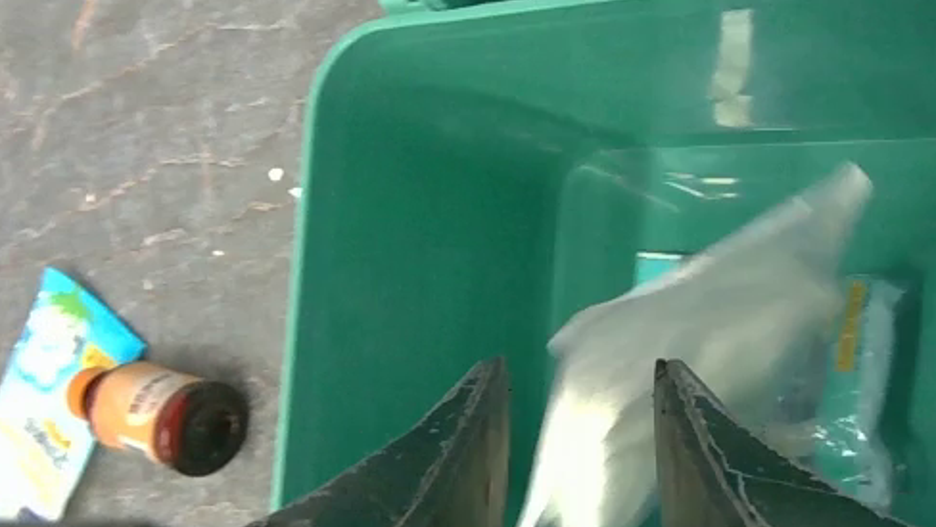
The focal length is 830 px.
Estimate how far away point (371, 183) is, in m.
0.23
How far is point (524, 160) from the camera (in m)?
0.30
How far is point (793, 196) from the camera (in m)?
0.28
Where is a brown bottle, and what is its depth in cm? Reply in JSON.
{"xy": [160, 412], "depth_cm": 37.1}
